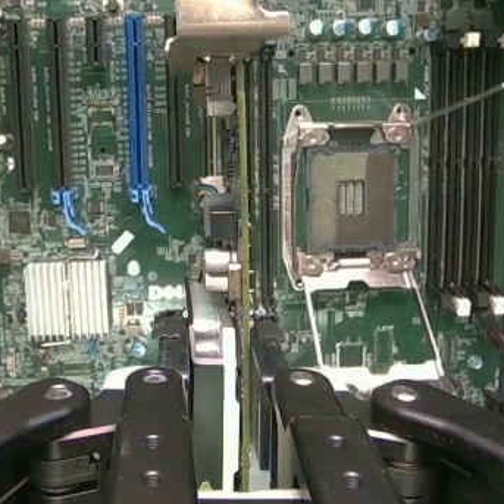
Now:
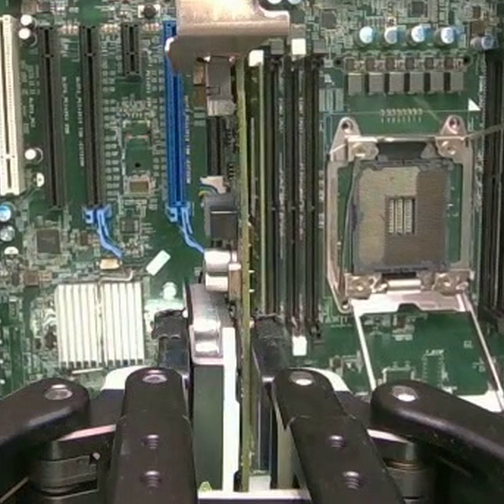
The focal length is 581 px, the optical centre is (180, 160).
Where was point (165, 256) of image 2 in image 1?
[129, 236]
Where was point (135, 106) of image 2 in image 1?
[100, 94]
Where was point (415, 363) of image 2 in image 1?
[366, 338]
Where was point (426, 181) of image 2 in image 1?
[375, 165]
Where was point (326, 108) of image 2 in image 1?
[280, 96]
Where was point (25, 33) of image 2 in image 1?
out of view
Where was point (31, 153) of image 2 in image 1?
[2, 139]
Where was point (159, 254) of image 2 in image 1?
[123, 234]
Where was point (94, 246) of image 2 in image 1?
[62, 226]
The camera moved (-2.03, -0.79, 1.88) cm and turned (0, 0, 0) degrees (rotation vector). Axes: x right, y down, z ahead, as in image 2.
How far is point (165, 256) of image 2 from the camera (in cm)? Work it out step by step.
Same point in image 1: (129, 236)
Lens distortion: small
Without the rotation = (129, 236) rotated by (0, 0, 0) degrees = (129, 236)
Shift in x = 129 - 165 = -36 px
Pixels from centre = 129 - 180 = -51 px
Depth = (focal length * move right - pixels from centre * move ahead) / shift = (581 * (-2.03) - (-51) * 1.88) / (-36) = (-1179.43 - (-95.88)) / (-36) = -1083.55 / (-36) = 30.1 cm
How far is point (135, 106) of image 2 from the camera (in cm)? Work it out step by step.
Same point in image 1: (100, 94)
Lens distortion: small
Without the rotation = (100, 94) rotated by (0, 0, 0) degrees = (100, 94)
Shift in x = 100 - 135 = -35 px
Pixels from centre = 100 - 180 = -80 px
Depth = (focal length * move right - pixels from centre * move ahead) / shift = (581 * (-2.03) - (-80) * 1.88) / (-35) = (-1179.43 - (-150.4)) / (-35) = -1029.03 / (-35) = 29.4 cm
